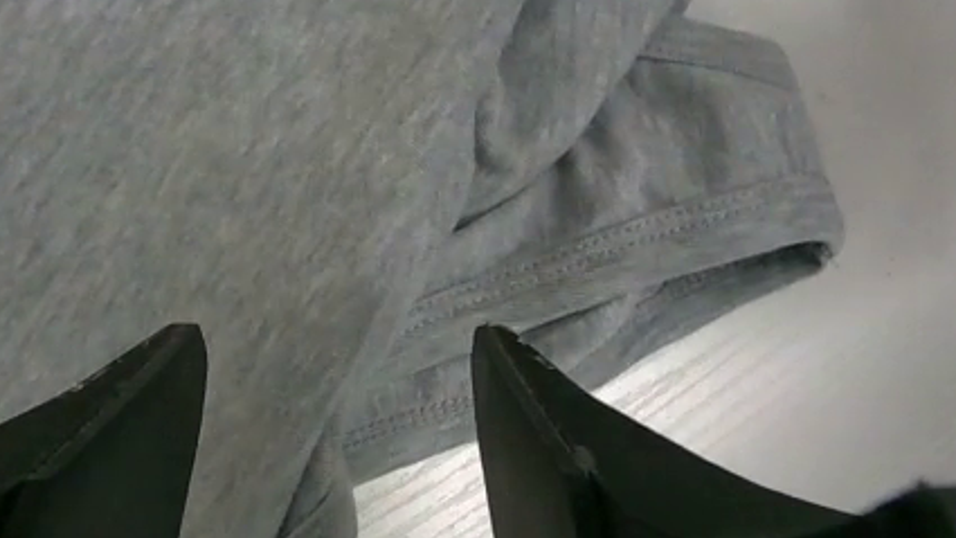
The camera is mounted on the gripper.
1. In image terms, is the grey cloth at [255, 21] left of the end effector? Answer yes or no.
Yes
2. By how much should the gripper move forward to bring its tips level with the grey cloth? (in cm)
Approximately 6.5 centimeters
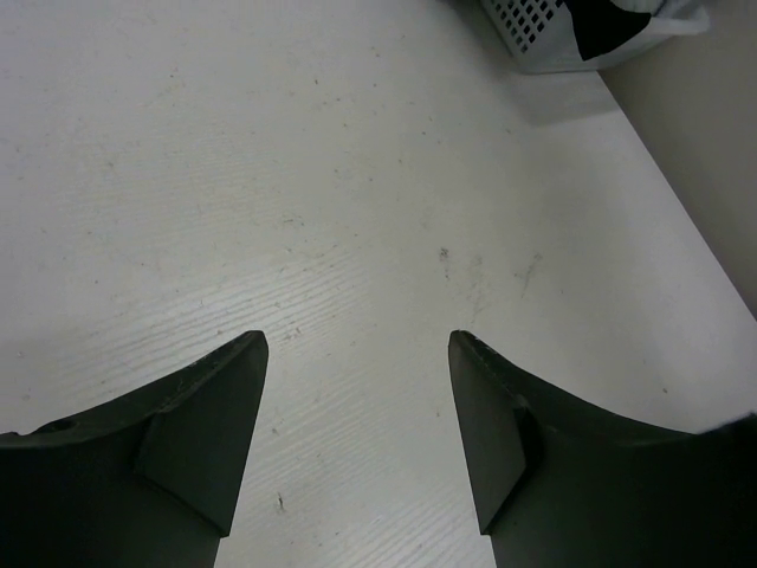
3. In image terms, is the basket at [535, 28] left of the end effector? Answer yes or no.
No
4. By how much should the gripper move forward to bring its tips level with the basket? (in cm)
Approximately 38.9 centimeters
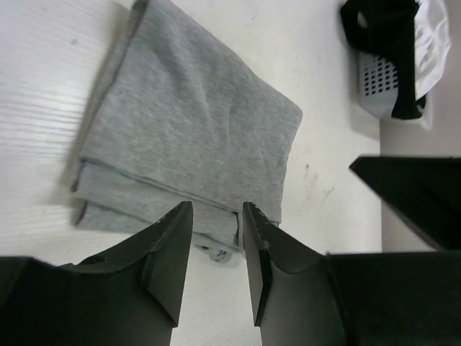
5. In image terms, is the grey cloth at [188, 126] left of the end effector? Answer yes or no.
Yes
6. By how much should the gripper move forward to bring its tips level with the grey cloth? (in cm)
Approximately 10.9 centimeters
